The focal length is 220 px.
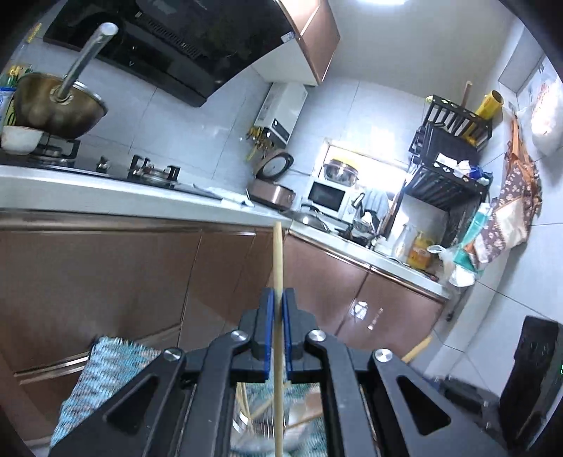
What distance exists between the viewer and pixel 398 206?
53.35 inches

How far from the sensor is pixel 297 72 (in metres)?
1.020

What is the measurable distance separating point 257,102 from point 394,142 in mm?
1065

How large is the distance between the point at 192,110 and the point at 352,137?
3.931 ft

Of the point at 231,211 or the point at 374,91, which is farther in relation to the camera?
the point at 374,91

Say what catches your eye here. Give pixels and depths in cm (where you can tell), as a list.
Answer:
- cloth-covered table (95,380)
- clear utensil holder (260,422)
- long wooden chopstick (278,260): 12.8 cm

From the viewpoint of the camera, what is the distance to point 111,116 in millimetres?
569

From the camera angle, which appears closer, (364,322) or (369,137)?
(364,322)

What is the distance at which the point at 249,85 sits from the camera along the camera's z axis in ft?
3.764

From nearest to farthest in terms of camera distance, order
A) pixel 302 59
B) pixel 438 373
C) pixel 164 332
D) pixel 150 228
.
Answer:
1. pixel 150 228
2. pixel 164 332
3. pixel 438 373
4. pixel 302 59

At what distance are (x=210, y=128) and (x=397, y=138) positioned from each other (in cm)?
135.0

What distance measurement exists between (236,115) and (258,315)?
139.0 cm

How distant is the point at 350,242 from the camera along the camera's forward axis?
1.000m

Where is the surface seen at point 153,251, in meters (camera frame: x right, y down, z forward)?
(-0.277, 0.033, 0.421)

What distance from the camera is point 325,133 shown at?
1587 mm

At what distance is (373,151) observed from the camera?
4.778ft

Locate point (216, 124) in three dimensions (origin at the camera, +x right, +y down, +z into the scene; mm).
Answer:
(-359, -652, 1094)

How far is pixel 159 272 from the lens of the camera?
0.459 meters
